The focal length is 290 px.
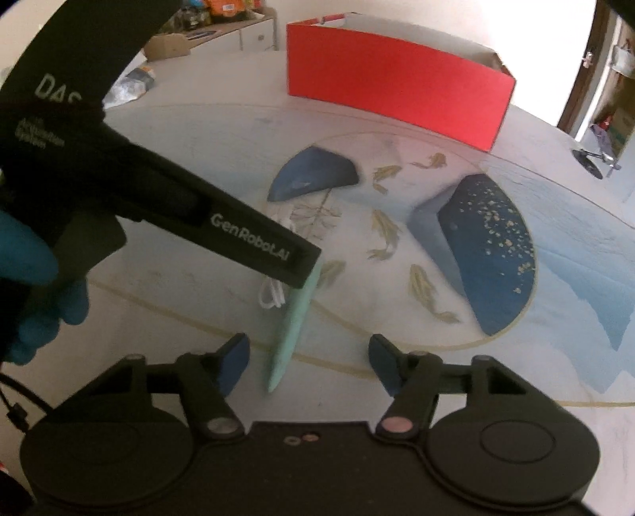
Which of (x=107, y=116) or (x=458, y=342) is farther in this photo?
(x=107, y=116)

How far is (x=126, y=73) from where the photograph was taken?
1.206 feet

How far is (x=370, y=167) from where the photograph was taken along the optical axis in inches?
10.36

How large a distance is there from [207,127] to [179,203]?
282mm

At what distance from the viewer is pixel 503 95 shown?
0.754ft

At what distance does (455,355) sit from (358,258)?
0.092m

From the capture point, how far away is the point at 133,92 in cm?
38.5

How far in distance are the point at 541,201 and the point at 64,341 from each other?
0.476 m

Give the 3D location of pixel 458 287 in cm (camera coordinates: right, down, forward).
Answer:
(10.4, 1.2, 19.1)

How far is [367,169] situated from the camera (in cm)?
26.2

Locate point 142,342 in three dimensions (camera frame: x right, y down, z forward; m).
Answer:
(-0.108, 0.046, 0.163)

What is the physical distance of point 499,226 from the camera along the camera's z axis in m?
0.227

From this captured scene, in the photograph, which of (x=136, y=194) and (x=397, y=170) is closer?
(x=136, y=194)

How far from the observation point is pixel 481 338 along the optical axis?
16.9cm

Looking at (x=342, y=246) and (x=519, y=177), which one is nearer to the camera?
(x=342, y=246)

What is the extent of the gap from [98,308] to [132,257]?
49mm

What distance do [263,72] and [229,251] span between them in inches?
18.22

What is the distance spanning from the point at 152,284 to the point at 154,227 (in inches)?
2.25

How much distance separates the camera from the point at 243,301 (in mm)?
183

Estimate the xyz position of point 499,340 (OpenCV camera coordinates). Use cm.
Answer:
(12.8, 4.7, 16.7)

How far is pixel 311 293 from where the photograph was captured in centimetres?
18.1

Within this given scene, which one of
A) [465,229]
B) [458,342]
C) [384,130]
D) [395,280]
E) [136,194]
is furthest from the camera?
[384,130]

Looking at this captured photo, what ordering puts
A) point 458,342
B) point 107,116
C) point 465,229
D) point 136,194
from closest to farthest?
point 136,194, point 458,342, point 465,229, point 107,116
